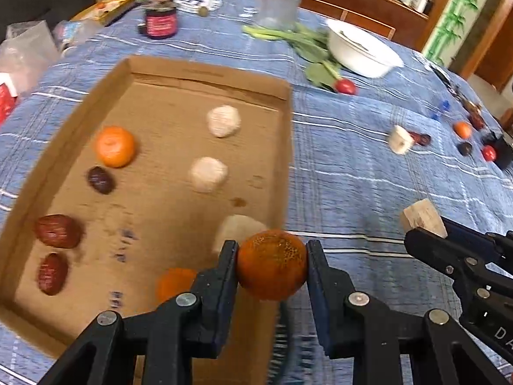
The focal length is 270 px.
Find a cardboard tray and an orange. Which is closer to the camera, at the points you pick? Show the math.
Cardboard tray: pixel (153, 225), depth: about 19.3 cm
Orange: pixel (272, 260), depth: about 10.1 cm
Comparison: 10.1 < 19.3
Closer to the camera: orange
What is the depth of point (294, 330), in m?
0.171
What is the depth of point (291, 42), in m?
0.424
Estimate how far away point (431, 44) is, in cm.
94.5
